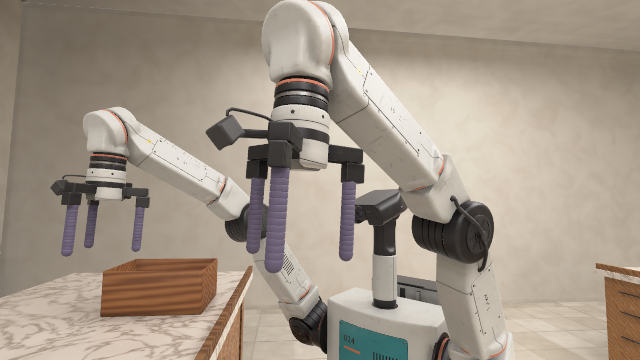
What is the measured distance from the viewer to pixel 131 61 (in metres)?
4.184

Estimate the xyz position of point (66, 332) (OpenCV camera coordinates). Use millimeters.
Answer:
(-1092, 657, 1306)

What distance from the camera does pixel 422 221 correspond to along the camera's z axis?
526 mm

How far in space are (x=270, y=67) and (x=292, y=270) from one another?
66.5cm

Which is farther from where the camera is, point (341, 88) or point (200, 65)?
point (200, 65)

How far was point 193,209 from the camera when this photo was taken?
4135 millimetres

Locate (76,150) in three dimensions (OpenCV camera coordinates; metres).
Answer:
(-3.234, -0.392, 4.025)

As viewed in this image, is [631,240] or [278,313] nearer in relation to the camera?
[278,313]

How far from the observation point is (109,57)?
13.635 ft

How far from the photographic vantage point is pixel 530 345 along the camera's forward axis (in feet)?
10.466

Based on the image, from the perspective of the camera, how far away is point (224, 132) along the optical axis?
0.279 m

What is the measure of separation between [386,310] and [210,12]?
4.515m

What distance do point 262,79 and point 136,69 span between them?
1716 mm

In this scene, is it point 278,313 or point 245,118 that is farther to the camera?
point 245,118

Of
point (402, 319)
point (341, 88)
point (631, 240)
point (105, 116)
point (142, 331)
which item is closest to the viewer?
point (341, 88)

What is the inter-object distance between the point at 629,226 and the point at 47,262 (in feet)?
27.939

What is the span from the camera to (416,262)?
4.426 meters

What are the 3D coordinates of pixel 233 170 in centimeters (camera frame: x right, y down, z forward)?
(-120.8, -13.3, 423.1)

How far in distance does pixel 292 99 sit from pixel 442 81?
497.0 cm

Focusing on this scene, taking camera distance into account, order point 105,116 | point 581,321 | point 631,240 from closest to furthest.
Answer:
point 105,116 < point 581,321 < point 631,240

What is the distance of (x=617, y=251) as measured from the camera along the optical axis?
4798 mm

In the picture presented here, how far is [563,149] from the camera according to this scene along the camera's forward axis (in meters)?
4.821

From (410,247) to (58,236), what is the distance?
15.571 feet
